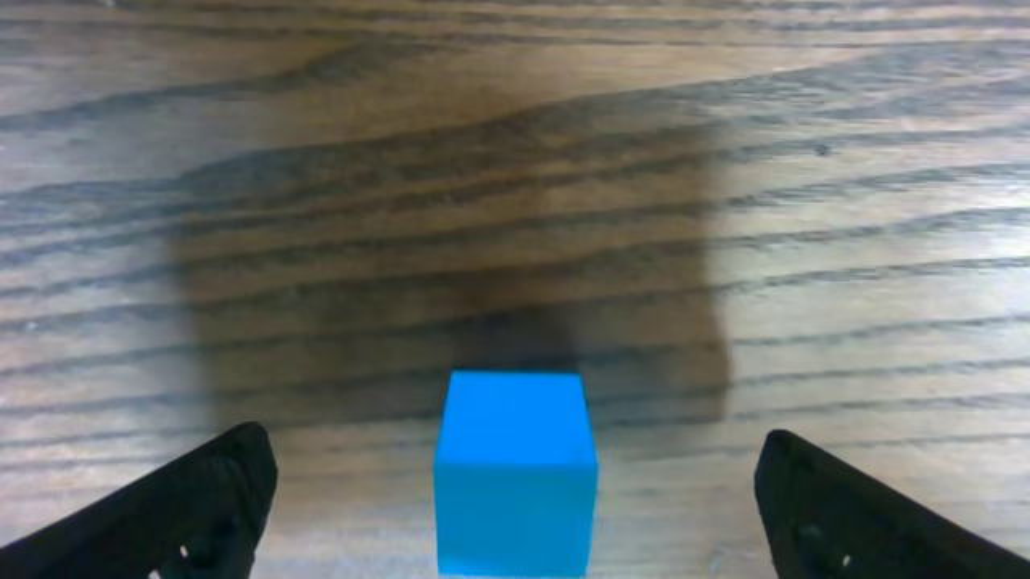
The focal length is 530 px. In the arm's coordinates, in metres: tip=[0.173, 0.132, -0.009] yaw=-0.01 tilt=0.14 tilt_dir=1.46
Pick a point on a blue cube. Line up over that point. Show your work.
Blue cube: at (515, 472)
Where the gripper would land: (513, 456)
Offset right in the picture ≈ 0.000 m
Offset up in the picture ≈ 0.010 m (measured parallel to the ground, though from here the point appears below the landing spot)
Picture right, in the arm's axes = (cos(yaw), sin(yaw)) = (cos(-0.01), sin(-0.01)) = (1.000, -0.010)
Picture up, in the arm's axes = (-sin(yaw), cos(yaw)) = (0.010, 1.000)
Move = offset right × picture right + offset up × picture up = 0.000 × (1.000, -0.010) + 0.010 × (0.010, 1.000) = (0.000, 0.010) m
Goal = tip + move = (0.173, 0.132) + (0.000, 0.010) = (0.173, 0.142) m
Distance to move = √(0.000² + 0.010²) = 0.010 m
Lined up before moving (within 0.02 m)? 0.010 < 0.02, so yes
